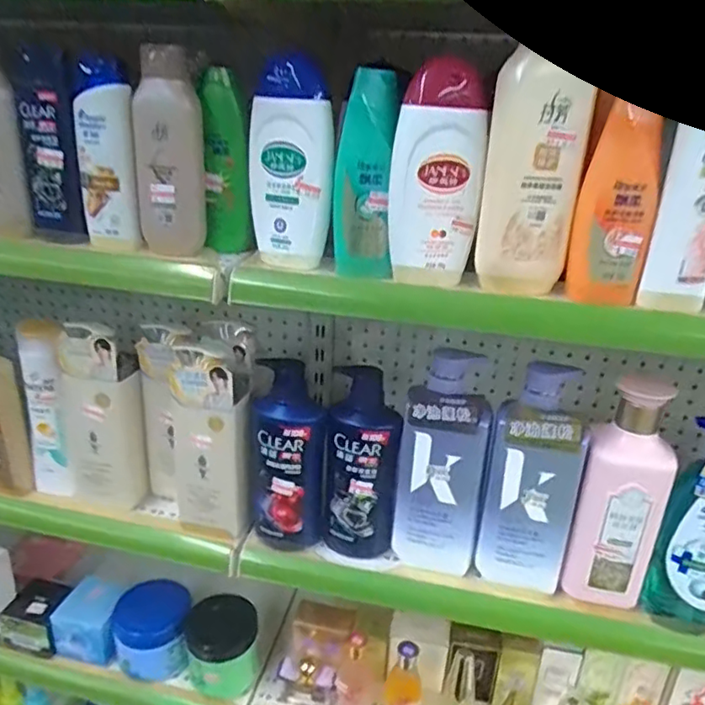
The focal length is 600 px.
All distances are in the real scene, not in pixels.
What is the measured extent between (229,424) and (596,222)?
0.398 meters

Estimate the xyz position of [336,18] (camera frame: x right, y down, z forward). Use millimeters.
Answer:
(-17, -355, 636)

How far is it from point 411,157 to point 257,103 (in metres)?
0.130

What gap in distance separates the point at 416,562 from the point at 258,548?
0.586ft

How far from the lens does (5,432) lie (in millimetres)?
708

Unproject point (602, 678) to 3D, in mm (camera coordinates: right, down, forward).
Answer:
(324, 422, 774)

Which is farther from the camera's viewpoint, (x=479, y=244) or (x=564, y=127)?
(x=479, y=244)

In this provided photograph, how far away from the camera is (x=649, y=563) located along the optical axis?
583mm

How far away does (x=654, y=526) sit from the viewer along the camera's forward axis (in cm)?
56.2

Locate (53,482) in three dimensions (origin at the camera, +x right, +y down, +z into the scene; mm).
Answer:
(-364, 158, 727)

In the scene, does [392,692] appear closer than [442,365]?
No

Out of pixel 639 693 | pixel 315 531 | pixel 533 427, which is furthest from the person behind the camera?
pixel 639 693

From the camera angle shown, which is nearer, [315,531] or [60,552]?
[315,531]

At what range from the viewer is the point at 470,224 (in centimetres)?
49.1

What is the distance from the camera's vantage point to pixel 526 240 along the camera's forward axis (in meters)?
0.474

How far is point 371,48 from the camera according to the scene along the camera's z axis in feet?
2.284

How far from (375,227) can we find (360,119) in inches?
3.40

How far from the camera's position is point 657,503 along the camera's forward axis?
549 millimetres

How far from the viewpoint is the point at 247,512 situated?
67.2cm

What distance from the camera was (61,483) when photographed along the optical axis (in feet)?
2.389

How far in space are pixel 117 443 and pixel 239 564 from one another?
19.5 centimetres

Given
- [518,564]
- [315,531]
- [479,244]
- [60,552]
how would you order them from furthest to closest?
[60,552], [315,531], [518,564], [479,244]

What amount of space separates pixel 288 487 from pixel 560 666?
44.6 cm
